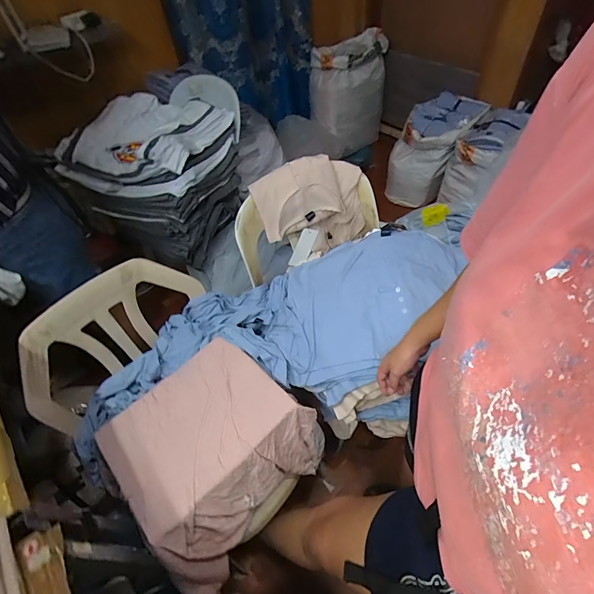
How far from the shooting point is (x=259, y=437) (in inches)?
26.98

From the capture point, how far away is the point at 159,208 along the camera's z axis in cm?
118.9

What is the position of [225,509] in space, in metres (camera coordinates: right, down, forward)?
(-0.133, 0.397, 0.669)

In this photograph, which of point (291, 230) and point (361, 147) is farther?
point (361, 147)

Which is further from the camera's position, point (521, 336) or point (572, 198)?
point (521, 336)

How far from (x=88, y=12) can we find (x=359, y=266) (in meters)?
1.33

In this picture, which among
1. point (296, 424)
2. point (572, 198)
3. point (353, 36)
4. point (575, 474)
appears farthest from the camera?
point (353, 36)

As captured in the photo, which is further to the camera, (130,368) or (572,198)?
(130,368)

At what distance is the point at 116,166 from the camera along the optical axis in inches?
47.22

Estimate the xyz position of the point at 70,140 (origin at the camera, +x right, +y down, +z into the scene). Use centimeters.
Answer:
(-80.1, -55.3, 126.8)

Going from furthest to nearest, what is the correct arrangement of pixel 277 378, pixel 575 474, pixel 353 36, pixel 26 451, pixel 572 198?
pixel 353 36
pixel 26 451
pixel 277 378
pixel 572 198
pixel 575 474

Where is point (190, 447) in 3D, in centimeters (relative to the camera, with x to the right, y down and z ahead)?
(-20.5, 29.0, 69.0)

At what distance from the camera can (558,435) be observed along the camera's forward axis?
0.577 feet

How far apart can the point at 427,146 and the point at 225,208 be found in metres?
1.10

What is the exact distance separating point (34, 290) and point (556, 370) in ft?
3.40

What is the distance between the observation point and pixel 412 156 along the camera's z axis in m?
1.93

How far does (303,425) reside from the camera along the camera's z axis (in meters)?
0.73

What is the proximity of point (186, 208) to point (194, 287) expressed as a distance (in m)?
0.42

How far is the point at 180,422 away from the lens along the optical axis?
2.391 ft

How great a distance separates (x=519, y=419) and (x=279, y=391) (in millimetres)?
586

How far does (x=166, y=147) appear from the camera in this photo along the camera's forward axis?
1.14 m

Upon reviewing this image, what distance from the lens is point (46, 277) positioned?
0.87 meters

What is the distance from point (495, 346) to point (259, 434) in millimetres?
542
